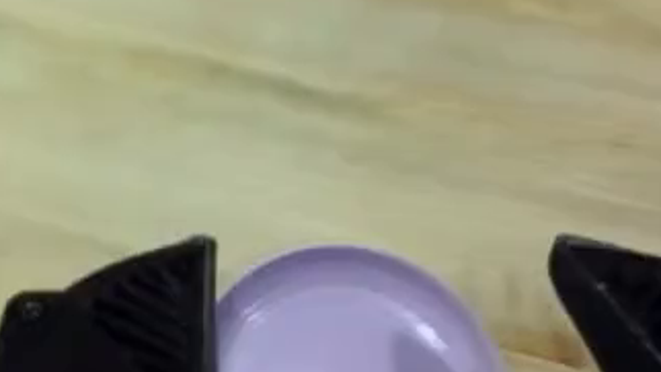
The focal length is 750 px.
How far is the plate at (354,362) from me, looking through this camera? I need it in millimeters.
The depth is 430 millimeters.

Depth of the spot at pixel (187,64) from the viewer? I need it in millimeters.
That's 491 millimeters.

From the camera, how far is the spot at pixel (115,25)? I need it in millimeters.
I'd estimate 496 millimeters.

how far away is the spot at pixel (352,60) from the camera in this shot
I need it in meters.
Roughly 0.506 meters from the viewpoint.

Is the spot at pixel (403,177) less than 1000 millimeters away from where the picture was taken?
yes

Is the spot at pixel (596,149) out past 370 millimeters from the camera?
yes

